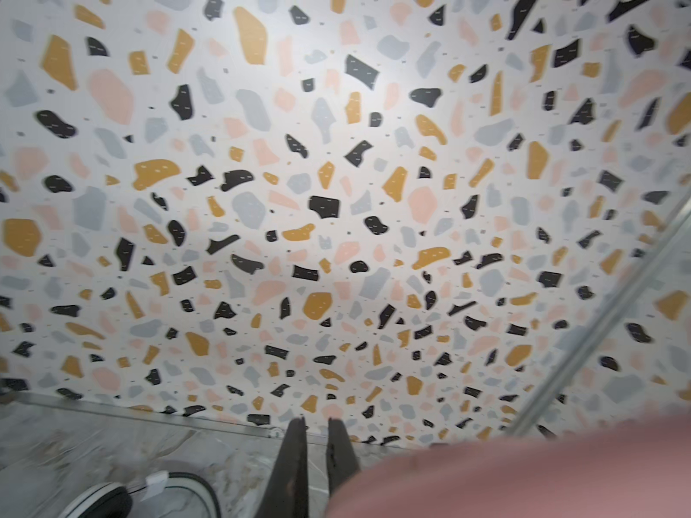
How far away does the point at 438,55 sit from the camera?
1.493 feet

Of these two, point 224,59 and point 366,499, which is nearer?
point 366,499

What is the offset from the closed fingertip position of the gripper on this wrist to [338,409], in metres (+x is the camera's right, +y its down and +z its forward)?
(-0.010, 0.292, 0.608)

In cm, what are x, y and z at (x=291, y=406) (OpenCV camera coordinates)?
(-13.1, 33.1, 67.3)

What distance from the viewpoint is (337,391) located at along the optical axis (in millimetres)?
676

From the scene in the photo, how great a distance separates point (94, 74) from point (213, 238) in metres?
0.253

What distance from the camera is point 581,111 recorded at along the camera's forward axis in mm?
527

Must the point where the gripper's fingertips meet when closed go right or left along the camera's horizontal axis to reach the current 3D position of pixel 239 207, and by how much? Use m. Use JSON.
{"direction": "left", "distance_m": 0.172}

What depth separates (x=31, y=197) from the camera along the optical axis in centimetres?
40.8

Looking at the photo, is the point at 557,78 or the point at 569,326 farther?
the point at 569,326

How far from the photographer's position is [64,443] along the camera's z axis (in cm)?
47.8

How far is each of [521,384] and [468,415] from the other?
0.150 metres

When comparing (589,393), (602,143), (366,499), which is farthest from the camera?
(589,393)

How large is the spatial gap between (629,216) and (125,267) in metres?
0.948

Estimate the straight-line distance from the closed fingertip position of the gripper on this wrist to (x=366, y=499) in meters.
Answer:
0.032

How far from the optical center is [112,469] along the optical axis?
47.5 centimetres

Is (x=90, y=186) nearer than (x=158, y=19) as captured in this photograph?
No

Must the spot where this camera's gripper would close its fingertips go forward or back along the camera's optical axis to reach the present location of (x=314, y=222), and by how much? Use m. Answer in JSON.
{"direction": "forward", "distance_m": 0.422}

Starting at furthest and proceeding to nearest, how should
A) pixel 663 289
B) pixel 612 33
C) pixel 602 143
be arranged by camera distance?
pixel 663 289 > pixel 602 143 > pixel 612 33

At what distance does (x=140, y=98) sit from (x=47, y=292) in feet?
1.189

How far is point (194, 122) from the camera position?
0.418 metres

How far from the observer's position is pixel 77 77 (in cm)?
36.9

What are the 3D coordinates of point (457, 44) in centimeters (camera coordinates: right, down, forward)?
(16.1, -29.3, 45.5)

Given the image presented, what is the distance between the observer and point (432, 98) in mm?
475

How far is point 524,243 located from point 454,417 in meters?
0.455

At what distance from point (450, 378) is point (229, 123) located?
2.266 ft

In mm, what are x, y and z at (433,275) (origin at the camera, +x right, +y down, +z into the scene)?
(173, 33, 599)
